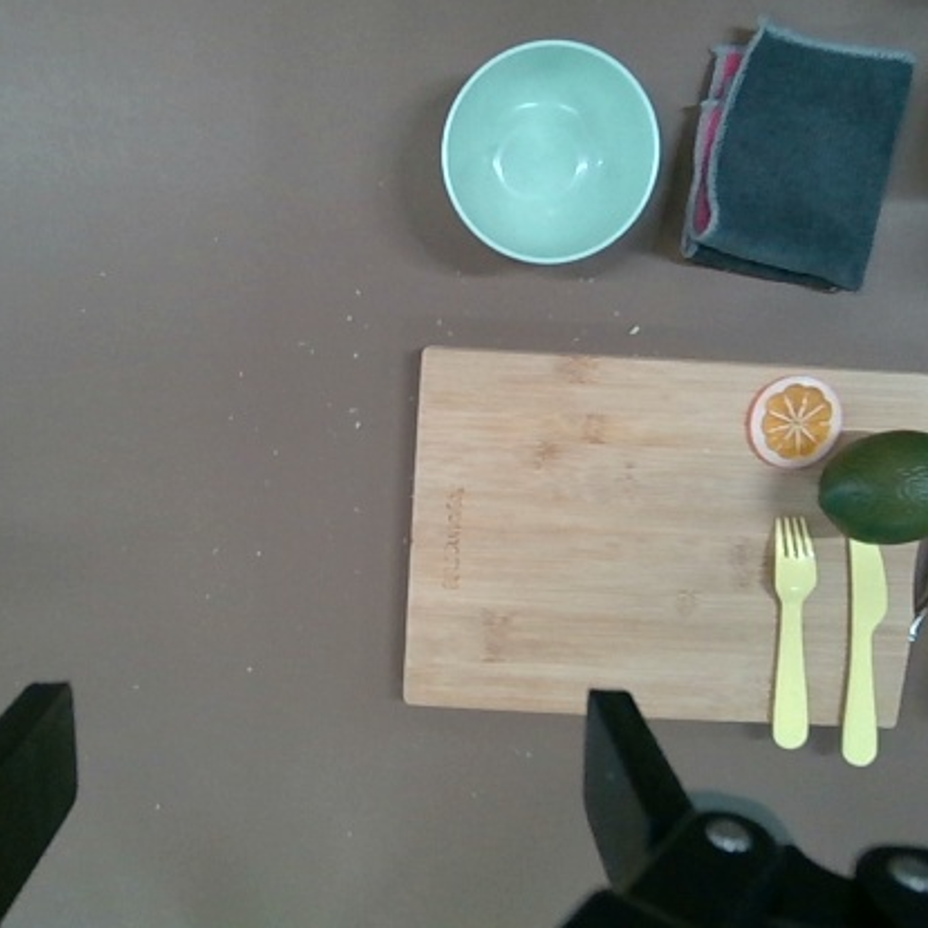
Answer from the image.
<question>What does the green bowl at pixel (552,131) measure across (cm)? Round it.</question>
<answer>12 cm.</answer>
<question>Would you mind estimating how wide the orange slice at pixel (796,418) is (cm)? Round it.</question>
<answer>6 cm.</answer>
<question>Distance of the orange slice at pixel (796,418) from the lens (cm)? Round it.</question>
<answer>53 cm.</answer>
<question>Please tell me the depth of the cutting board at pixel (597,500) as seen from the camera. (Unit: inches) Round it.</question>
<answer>22 in.</answer>
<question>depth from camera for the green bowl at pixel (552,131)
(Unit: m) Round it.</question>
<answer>0.51 m.</answer>
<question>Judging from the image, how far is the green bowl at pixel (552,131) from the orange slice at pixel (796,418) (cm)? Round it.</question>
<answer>23 cm.</answer>
